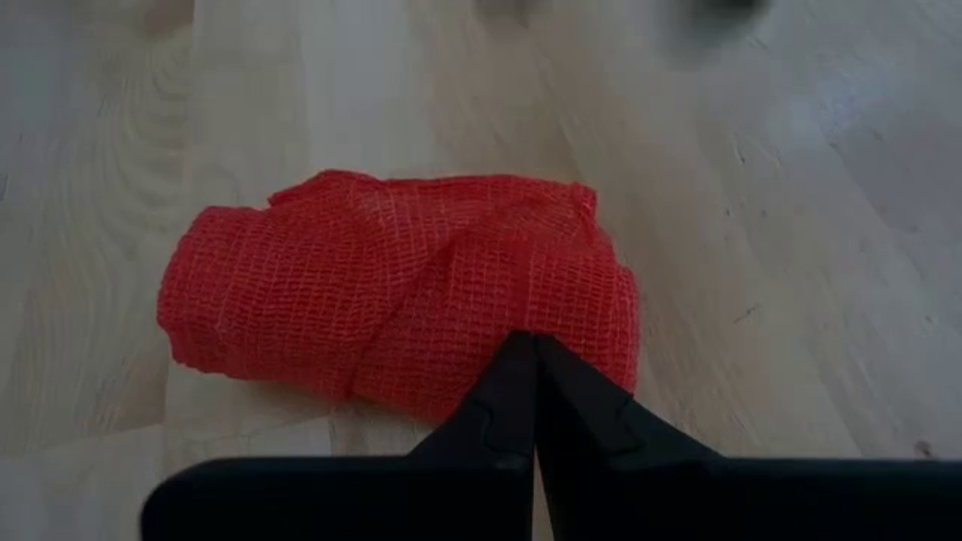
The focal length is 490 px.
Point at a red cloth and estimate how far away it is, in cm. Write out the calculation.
Pixel: (349, 292)
Opposite edges: (161, 289), (636, 302)
Size in pixels = sqrt((636 - 161)^2 + (302 - 289)^2) = 475 px
True size ≈ 10.9 cm
Depth = focal length * true size / size in pixels = 490 * 10.9 / 475 = 11.2 cm
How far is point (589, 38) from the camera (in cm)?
18.4
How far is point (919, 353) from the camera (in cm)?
13.0
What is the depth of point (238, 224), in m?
0.114
